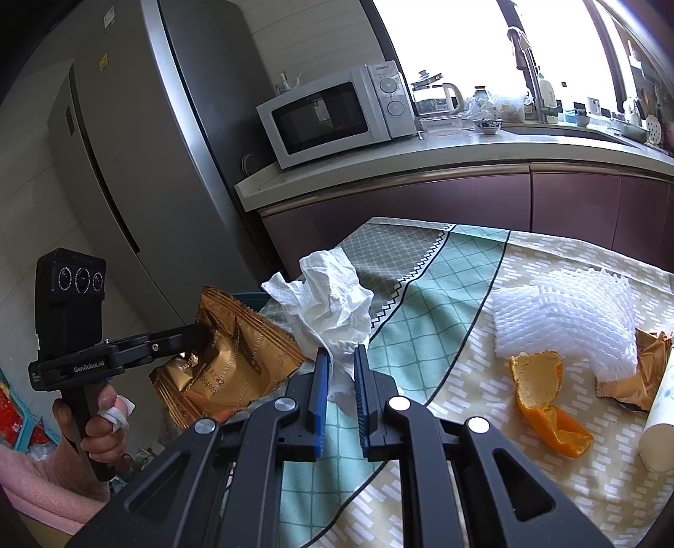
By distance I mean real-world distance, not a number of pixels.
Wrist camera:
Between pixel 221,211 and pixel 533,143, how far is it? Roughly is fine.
Around 78 cm
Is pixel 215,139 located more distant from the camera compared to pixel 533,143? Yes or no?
Yes
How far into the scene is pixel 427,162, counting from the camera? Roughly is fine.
Around 49 cm
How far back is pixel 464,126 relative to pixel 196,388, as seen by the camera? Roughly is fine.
Around 45 cm
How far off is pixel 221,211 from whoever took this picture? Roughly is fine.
Around 60 cm
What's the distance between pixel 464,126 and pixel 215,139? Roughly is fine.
Around 73 cm
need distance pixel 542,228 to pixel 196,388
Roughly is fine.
Around 75 cm
